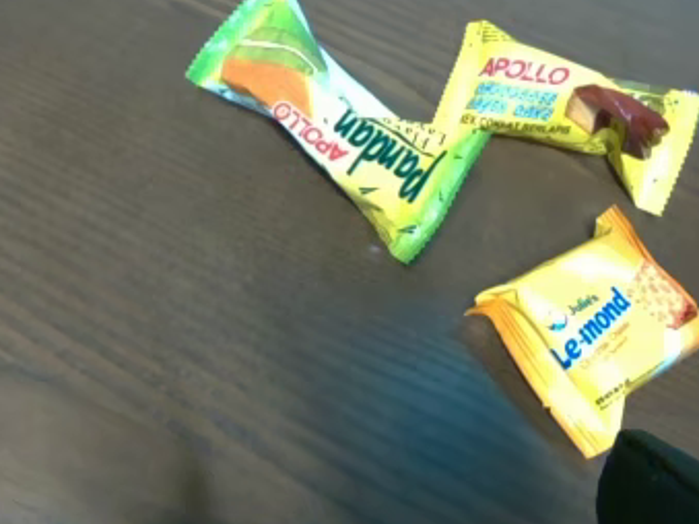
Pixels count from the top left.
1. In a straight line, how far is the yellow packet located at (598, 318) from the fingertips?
6.3 inches
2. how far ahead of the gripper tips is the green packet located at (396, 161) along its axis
6.1 inches
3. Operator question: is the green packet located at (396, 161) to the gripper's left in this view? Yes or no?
no
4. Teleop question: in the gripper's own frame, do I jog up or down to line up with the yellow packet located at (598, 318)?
down
